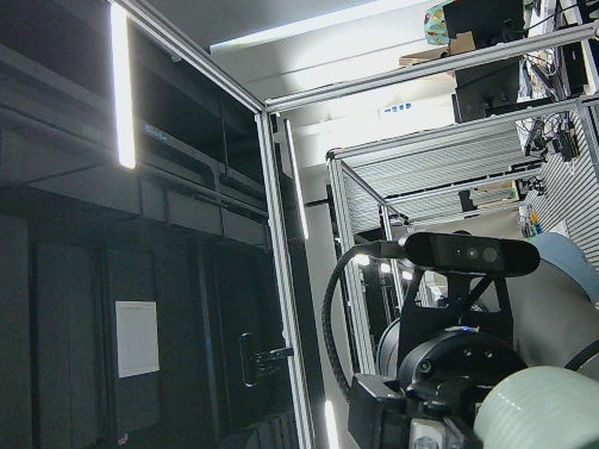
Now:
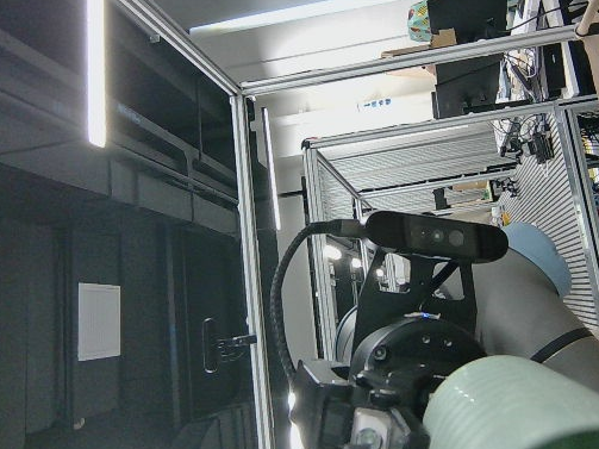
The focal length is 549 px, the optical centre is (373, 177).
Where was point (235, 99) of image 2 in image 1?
[260, 116]
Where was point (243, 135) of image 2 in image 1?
[269, 150]
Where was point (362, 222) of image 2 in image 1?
[400, 243]
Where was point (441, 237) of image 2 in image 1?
[475, 254]
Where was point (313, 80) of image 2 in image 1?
[335, 93]
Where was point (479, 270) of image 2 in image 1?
[512, 283]
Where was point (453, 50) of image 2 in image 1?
[472, 55]
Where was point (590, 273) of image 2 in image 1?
out of view
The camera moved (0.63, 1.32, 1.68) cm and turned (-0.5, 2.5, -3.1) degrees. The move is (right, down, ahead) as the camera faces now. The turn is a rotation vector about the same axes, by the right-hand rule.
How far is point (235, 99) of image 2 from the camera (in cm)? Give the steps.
In image 1: (260, 116)
Lens distortion: small
Corrected for the turn = (260, 116) rotated by (0.5, -2.5, 3.1) degrees = (238, 104)
Disparity in y = 104 − 99 = 5 px, too small to triangulate
Estimated depth ≈ 150.3 cm
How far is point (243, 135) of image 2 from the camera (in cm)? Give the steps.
In image 1: (269, 150)
Lens distortion: small
Corrected for the turn = (269, 150) rotated by (0.5, -2.5, 3.1) degrees = (246, 139)
Disparity in y = 139 − 135 = 4 px, too small to triangulate
Estimated depth ≈ 150.6 cm
